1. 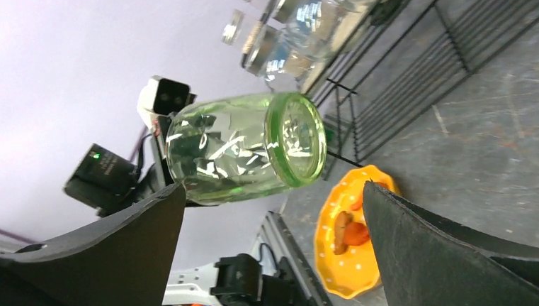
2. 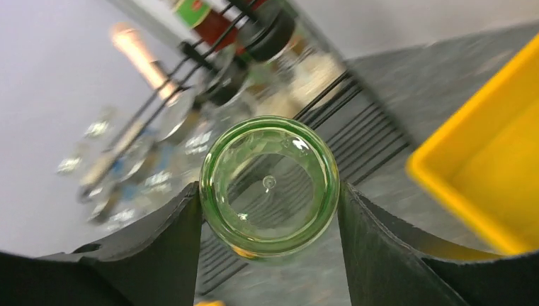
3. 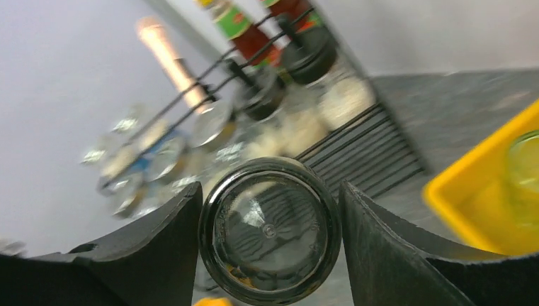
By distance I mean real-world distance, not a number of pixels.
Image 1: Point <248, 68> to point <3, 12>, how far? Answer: About 587 mm, straight-line.
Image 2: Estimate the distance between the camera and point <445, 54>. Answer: Close to 432 mm.
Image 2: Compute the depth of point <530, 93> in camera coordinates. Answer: The depth is 311 mm.
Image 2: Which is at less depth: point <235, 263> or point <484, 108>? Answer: Point <484, 108> is nearer.
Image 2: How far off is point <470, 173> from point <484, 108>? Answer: It's about 72 mm.
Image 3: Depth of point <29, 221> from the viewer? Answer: Point <29, 221> sits about 633 mm away.
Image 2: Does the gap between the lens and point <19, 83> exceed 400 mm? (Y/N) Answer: Y
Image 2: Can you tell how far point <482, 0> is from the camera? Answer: About 374 mm.
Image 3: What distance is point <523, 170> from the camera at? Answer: Point <523, 170> sits about 273 mm away.
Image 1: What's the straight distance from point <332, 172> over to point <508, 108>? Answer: roughly 338 mm
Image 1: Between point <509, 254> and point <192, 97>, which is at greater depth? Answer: Point <192, 97> sits farther back.
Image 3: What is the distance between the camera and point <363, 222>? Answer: That's 103 mm.
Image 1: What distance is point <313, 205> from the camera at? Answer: Around 637 mm.
